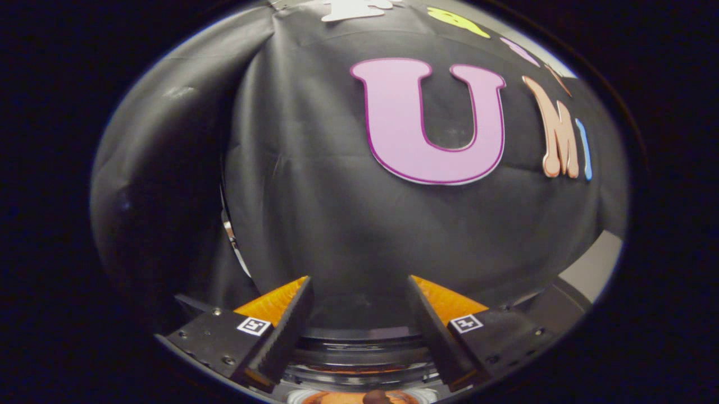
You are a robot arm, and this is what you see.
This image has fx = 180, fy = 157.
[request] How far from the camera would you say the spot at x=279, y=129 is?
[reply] Depth: 284 mm.
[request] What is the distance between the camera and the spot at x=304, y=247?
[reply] The camera is 349 mm from the spot at x=304, y=247.
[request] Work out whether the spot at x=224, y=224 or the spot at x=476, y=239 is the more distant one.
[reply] The spot at x=476, y=239, it's more distant.
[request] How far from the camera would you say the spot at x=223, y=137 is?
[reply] Looks like 218 mm.
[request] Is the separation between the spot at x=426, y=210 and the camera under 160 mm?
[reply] No.
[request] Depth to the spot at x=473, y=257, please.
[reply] Somewhere near 359 mm.
